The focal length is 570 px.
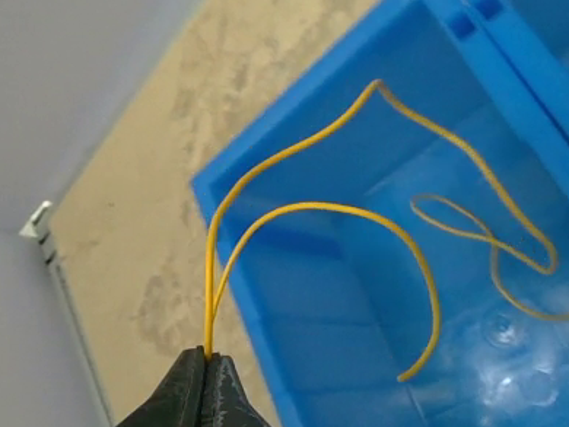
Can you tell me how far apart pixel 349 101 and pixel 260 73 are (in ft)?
0.595

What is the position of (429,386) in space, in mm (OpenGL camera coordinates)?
(80, -96, -314)

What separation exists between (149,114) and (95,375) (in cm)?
25.5

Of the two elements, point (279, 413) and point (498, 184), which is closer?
point (279, 413)

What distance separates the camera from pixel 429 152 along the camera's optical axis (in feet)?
1.118

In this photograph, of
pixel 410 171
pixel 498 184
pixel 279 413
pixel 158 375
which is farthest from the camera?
pixel 158 375

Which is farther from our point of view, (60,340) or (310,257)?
(60,340)

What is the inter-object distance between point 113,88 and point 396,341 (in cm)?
37.6

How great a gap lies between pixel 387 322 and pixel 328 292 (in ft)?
0.143

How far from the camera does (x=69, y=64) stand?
1.715 ft

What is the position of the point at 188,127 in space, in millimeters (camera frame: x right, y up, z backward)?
(-81, 71, -481)

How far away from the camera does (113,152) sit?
544mm

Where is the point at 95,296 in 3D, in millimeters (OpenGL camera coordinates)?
(-180, -79, -524)

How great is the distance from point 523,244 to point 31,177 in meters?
0.492

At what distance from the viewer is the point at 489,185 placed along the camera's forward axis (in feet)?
1.041

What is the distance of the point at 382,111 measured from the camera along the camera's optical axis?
29.2 cm

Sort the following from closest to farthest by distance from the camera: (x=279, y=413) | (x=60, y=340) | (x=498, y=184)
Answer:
(x=279, y=413) → (x=498, y=184) → (x=60, y=340)

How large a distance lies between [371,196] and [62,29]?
12.57 inches

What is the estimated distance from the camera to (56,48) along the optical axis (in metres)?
0.505

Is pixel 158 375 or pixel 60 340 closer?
pixel 158 375

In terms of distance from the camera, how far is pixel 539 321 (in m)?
0.289

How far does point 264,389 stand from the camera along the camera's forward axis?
0.385 meters

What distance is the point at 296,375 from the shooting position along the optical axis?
25.2 cm
